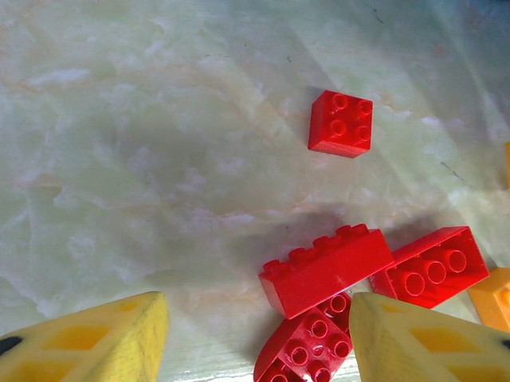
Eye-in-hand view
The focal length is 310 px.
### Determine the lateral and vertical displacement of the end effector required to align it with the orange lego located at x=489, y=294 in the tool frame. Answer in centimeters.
Right: 14.2 centimeters, then down: 7.6 centimeters

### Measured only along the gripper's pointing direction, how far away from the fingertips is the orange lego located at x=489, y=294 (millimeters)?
About 69 millimeters

